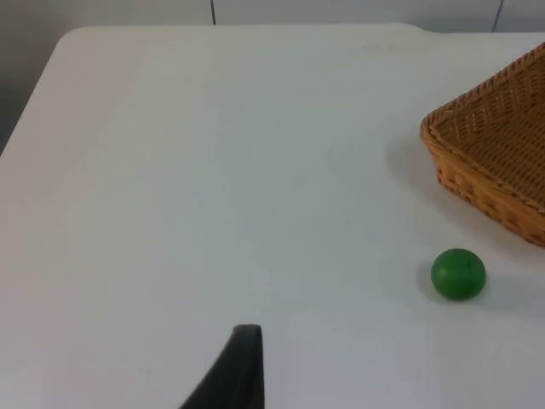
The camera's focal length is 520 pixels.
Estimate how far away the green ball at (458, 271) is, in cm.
42.8
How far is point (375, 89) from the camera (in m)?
0.643
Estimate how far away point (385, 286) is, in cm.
45.9
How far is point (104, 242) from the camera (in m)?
0.494
